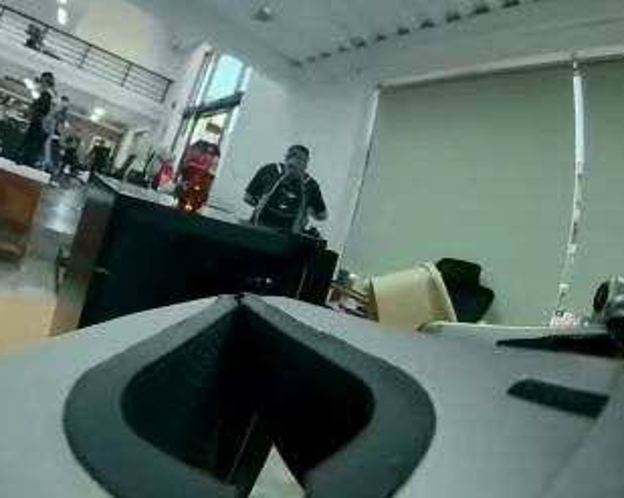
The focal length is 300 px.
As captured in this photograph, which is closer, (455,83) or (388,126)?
(455,83)

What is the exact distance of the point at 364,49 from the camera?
258.5 cm

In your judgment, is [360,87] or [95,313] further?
[360,87]

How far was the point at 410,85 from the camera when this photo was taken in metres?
2.522

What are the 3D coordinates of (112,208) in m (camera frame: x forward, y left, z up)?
(0.333, 0.249, 0.038)

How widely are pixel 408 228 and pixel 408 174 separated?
0.447 m

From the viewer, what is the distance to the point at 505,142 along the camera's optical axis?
6.747 feet

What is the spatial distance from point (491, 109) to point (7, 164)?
3.719 meters

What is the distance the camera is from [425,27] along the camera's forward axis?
214.2 centimetres

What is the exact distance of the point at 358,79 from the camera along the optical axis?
2683 mm

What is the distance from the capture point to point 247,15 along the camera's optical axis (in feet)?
7.549

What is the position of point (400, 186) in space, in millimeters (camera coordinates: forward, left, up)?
(2599, -755, 494)

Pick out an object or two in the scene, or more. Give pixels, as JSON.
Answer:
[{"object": "black fridge", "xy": [178, 265]}]

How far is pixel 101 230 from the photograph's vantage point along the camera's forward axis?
13.45 inches

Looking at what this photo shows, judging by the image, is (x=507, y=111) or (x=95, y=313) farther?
(x=507, y=111)

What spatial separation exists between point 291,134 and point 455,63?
1795 mm

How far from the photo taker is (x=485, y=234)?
7.103ft

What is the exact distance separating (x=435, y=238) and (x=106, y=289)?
2.380 m
